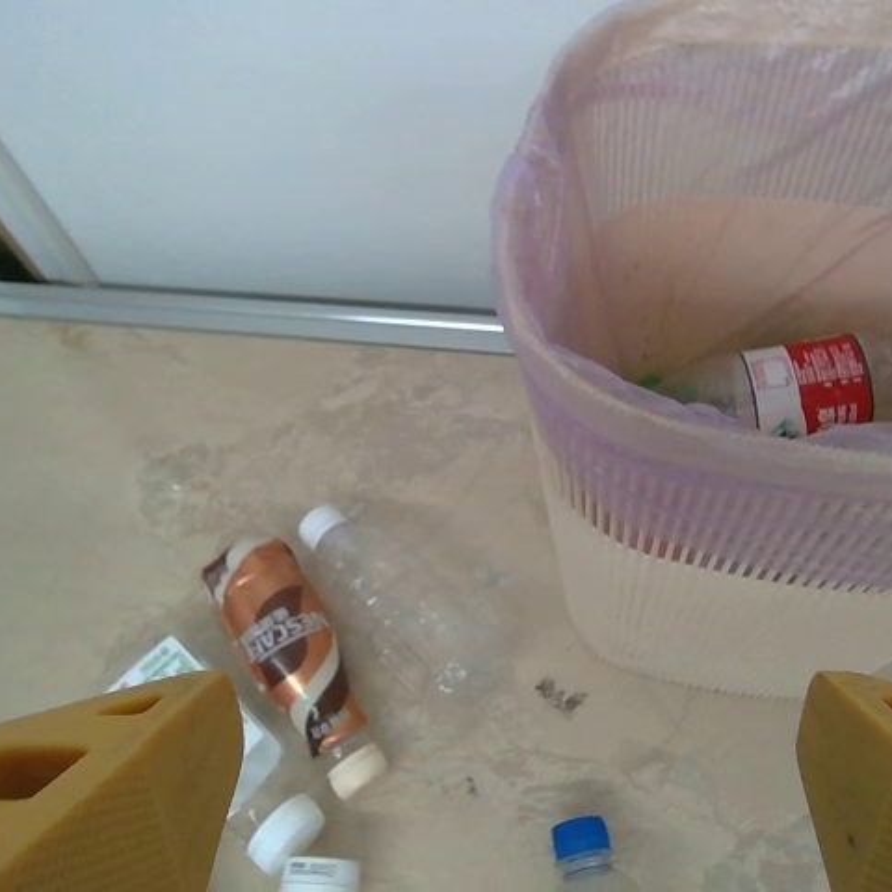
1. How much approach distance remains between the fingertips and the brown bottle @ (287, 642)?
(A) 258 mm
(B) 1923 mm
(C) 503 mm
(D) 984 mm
A
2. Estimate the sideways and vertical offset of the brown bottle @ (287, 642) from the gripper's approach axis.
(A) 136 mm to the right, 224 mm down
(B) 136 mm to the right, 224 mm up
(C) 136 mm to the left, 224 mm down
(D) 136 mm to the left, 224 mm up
C
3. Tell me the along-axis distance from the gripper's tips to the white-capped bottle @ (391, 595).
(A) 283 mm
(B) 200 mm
A
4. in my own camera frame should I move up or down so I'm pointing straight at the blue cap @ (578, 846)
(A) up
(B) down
B
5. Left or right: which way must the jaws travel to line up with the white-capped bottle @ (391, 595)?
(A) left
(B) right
A
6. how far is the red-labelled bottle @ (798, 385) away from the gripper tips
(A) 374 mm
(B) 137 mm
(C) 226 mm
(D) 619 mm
A
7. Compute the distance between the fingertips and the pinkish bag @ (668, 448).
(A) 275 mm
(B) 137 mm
B
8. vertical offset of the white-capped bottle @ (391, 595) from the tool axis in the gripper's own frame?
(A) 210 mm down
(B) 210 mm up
A
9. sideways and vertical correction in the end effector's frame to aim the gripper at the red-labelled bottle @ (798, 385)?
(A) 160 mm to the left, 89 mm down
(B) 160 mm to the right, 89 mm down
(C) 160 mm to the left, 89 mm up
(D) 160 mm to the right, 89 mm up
B
